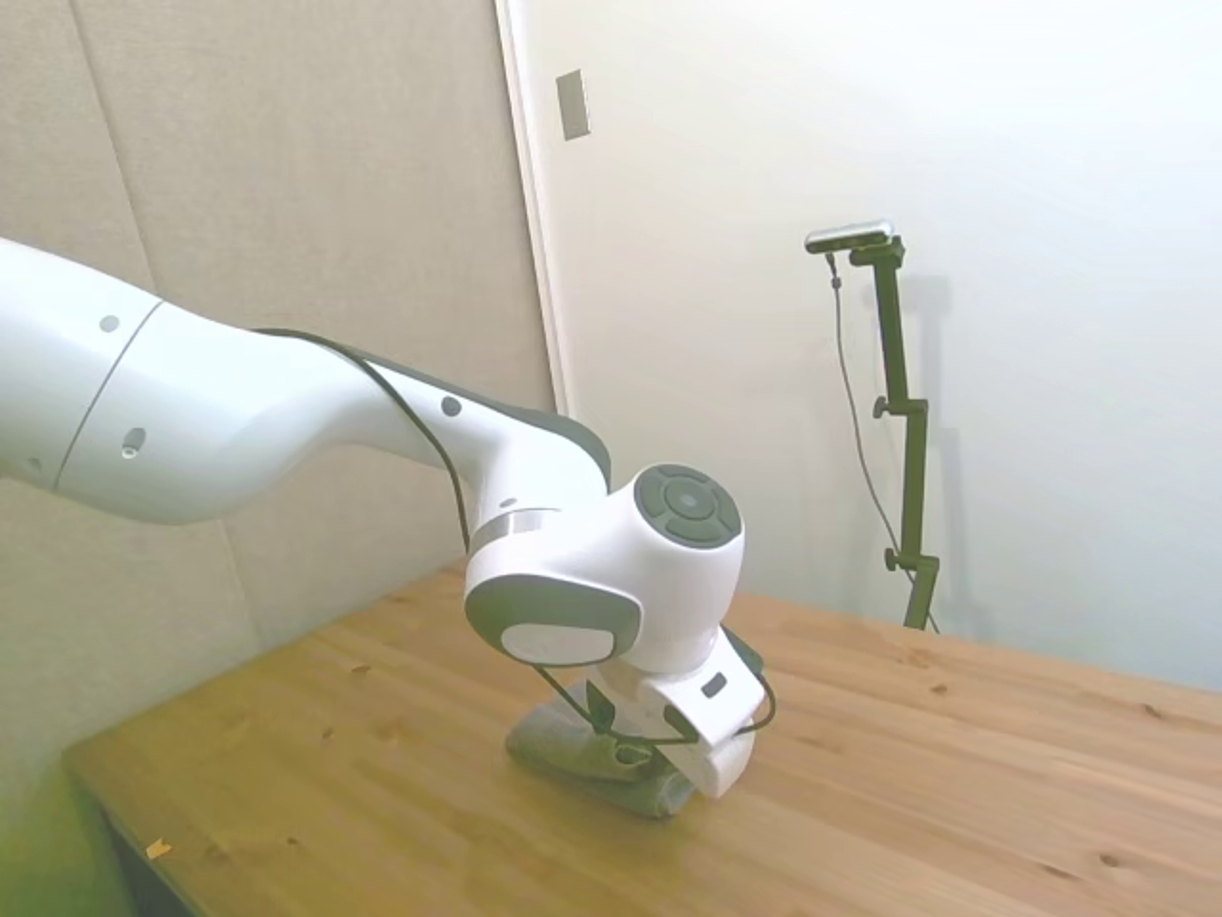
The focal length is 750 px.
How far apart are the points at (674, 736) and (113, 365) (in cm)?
43.9
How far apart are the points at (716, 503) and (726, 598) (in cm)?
6.6
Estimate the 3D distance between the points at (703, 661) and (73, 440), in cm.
38.9
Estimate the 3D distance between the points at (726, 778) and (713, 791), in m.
0.032
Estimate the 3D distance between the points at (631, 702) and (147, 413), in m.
0.405
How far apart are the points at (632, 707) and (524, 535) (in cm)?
21.9
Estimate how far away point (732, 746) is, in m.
0.534
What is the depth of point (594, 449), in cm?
54.3
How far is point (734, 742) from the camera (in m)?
0.535
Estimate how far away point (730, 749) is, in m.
0.533
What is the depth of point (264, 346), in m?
0.404
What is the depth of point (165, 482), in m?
0.355
